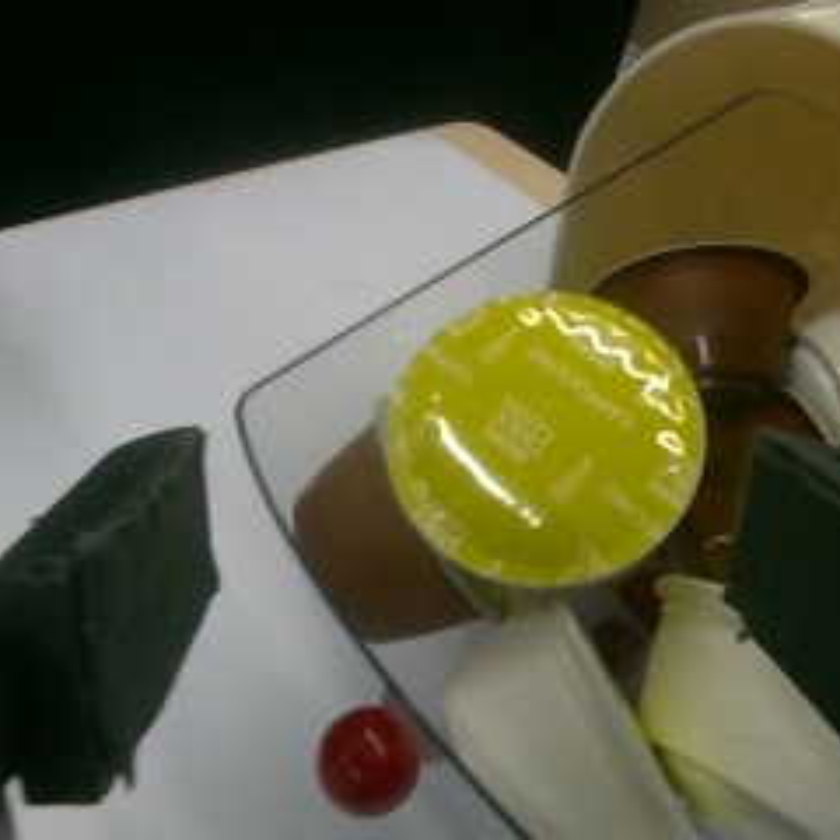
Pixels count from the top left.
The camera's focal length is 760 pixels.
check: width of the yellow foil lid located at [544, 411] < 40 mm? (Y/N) N
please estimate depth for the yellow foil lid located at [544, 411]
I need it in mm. roughly 127 mm
